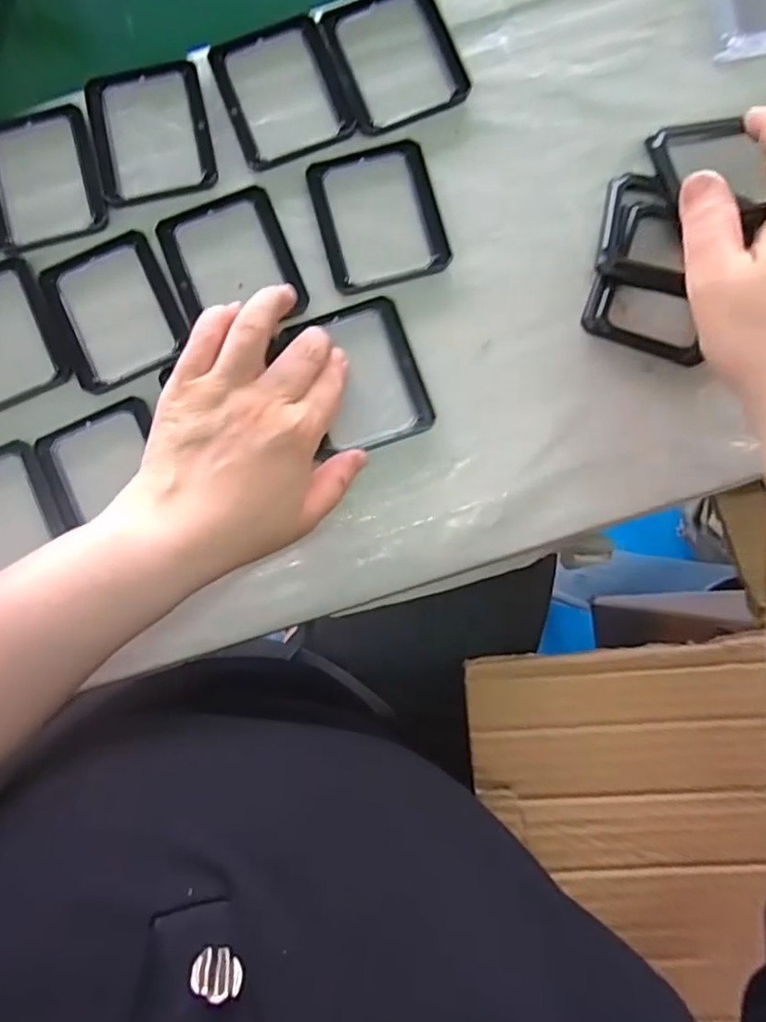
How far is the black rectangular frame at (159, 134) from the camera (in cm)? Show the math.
Edges: (138, 70), (166, 198)
Actual span ≈ 7.6 cm
Span in pixels = √((166 - 138)² + (198 - 70)²) = 131 px
Focal length ≈ 610 px
Distance = focal length × actual span / span in pixels = 610 × 7.6 / 131 = 35.4 cm
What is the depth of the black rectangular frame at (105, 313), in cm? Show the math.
Edges: (86, 250), (143, 375)
Actual span ≈ 7.8 cm
Span in pixels = √((143 - 86)² + (375 - 250)²) = 137 px
Distance = focal length × actual span / span in pixels = 610 × 7.8 / 137 = 34.7 cm
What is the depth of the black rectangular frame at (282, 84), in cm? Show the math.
Edges: (259, 30), (306, 155)
Actual span ≈ 7.7 cm
Span in pixels = √((306 - 259)² + (155 - 30)²) = 134 px
Distance = focal length × actual span / span in pixels = 610 × 7.7 / 134 = 35.1 cm
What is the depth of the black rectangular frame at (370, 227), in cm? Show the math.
Edges: (362, 151), (398, 283)
Actual span ≈ 7.7 cm
Span in pixels = √((398 - 362)² + (283 - 151)²) = 137 px
Distance = focal length × actual span / span in pixels = 610 × 7.7 / 137 = 34.3 cm
